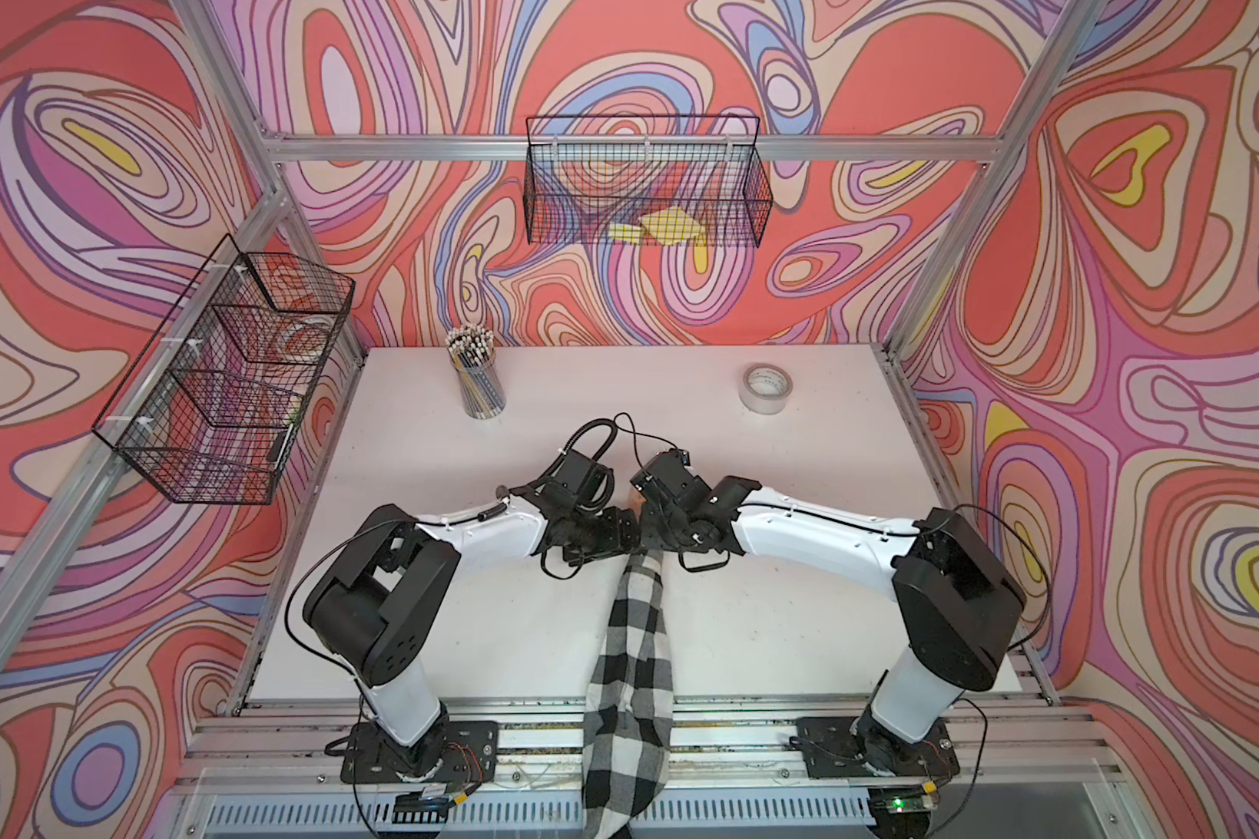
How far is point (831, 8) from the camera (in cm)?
79.5
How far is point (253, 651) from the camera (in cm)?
87.7
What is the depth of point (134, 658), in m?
0.677
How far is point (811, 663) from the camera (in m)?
0.840
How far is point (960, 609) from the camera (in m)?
0.456
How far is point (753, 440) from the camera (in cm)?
110.6
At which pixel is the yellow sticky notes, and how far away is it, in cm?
(670, 225), 92.6 cm
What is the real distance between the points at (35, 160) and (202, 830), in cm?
78.8
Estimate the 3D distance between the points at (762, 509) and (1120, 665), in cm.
56.0
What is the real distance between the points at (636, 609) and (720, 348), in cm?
63.3
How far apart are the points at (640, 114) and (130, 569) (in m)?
0.942
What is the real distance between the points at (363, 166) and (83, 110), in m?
0.385
